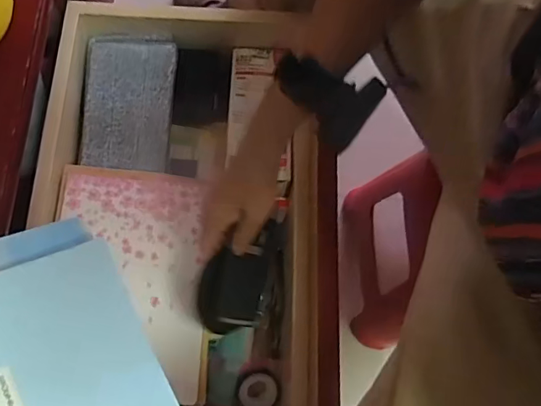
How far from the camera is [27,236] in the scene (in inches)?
12.03

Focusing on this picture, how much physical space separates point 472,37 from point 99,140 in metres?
0.432

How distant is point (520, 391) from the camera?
36.0cm

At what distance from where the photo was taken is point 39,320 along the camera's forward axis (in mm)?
285

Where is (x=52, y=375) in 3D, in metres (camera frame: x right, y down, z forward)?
(-0.130, 0.103, 0.276)

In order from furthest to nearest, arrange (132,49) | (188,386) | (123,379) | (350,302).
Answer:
1. (350,302)
2. (132,49)
3. (188,386)
4. (123,379)

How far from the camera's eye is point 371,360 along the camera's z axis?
78.6 cm

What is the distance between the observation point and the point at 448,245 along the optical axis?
0.420 metres

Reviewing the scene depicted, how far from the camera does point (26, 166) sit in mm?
700

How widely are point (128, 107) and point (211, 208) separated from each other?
0.756 feet

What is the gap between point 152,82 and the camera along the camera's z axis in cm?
61.8

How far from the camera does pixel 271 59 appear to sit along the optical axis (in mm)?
688

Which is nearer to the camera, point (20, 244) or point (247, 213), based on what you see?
point (20, 244)

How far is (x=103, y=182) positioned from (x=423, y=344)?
1.301 ft

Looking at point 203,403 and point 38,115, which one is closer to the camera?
point 203,403

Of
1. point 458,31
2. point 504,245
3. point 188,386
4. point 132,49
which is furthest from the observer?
point 132,49

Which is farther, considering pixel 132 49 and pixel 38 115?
pixel 38 115

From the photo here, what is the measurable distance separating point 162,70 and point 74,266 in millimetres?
382

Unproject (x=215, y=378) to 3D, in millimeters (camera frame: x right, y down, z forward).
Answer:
(-66, 205, 565)

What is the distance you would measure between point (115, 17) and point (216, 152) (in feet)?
0.733

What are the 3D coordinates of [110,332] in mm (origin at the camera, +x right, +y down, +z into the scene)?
(-103, 84, 304)

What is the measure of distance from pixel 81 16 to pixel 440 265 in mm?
529

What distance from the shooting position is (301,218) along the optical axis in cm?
49.4
